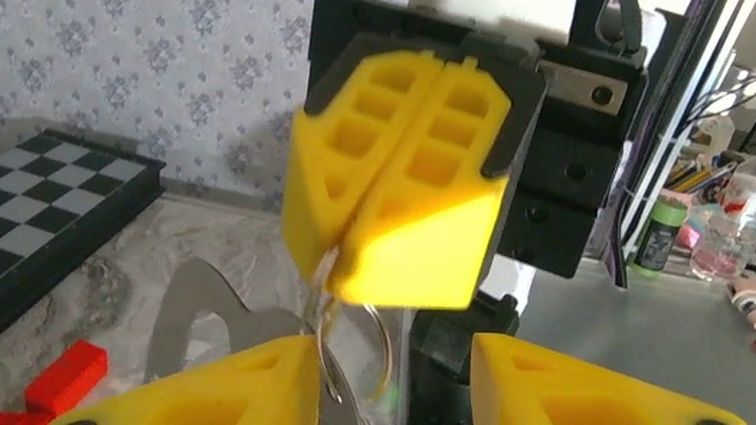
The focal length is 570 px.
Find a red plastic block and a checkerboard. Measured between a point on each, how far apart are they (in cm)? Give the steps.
Red plastic block: at (79, 369), depth ≈ 46.6 cm
Checkerboard: at (12, 225), depth ≈ 58.0 cm
Difference in the image plane ≈ 17.0 cm
Depth difference = 58.0 - 46.6 = 11.4 cm
Straight-line distance = √(difference in the image plane² + depth difference²) = √(17.0² + 11.4²) = 20.5 cm
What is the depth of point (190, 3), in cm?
70.5
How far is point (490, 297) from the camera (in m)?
0.452
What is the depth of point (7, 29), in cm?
73.4
